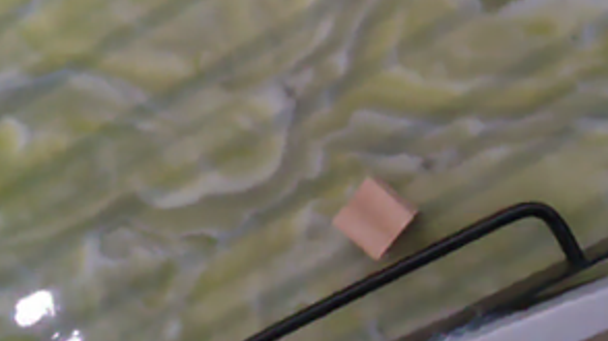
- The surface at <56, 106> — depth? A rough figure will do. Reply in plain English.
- It's about 52 centimeters away.
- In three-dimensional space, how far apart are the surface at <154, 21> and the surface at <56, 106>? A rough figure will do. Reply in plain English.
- Around 7 centimeters, point to point.
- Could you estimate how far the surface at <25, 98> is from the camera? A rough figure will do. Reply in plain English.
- Approximately 52 centimeters.
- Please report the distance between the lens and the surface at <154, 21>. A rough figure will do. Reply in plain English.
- The depth is 51 centimeters.
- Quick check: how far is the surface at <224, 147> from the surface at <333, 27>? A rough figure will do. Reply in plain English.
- My estimate is 9 centimeters.
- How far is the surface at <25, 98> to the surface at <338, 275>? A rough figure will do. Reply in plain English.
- Estimated: 19 centimeters.
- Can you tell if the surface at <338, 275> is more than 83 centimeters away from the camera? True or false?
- false
